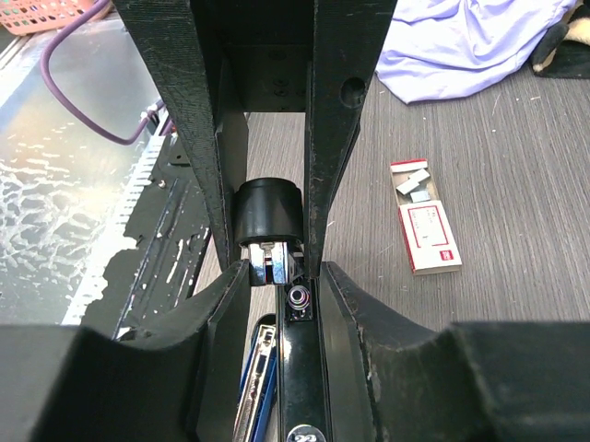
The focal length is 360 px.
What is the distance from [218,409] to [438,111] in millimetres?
419

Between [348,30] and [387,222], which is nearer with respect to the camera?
[348,30]

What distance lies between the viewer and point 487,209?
33.5cm

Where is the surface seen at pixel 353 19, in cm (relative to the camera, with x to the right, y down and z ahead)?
(1.7, -5.5, 9.6)

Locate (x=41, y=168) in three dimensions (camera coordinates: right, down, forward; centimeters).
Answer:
(-34.6, -8.0, 50.0)

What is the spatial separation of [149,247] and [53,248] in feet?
0.41

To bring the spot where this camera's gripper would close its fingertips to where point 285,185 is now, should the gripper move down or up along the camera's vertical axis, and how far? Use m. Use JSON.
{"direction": "up", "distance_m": 0.033}

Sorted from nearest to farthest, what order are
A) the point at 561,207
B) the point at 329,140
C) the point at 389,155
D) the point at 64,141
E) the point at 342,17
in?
1. the point at 342,17
2. the point at 329,140
3. the point at 561,207
4. the point at 389,155
5. the point at 64,141

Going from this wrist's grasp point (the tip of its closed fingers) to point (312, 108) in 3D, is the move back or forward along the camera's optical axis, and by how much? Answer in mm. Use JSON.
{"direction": "back", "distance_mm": 34}

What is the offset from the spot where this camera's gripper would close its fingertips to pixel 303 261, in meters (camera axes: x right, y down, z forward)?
(0.008, -0.002, 0.002)

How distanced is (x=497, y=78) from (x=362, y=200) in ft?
0.72

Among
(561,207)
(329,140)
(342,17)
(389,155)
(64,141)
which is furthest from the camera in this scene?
(64,141)

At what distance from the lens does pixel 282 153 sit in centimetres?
42.7

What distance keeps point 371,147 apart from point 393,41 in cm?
14.8

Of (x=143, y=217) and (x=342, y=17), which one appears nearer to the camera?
(x=342, y=17)

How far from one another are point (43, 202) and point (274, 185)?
44.6 centimetres

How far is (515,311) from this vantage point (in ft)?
0.93

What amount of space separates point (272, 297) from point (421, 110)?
0.908 feet

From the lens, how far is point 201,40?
0.345 feet

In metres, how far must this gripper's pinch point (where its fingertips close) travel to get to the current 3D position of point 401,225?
0.22

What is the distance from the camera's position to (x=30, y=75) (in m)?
0.66

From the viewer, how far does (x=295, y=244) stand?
14.2 centimetres

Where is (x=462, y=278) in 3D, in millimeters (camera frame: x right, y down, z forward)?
(146, 45, 306)

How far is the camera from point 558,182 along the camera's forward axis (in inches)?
13.20

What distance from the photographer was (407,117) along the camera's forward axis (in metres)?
0.42

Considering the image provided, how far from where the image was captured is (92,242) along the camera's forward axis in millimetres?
406
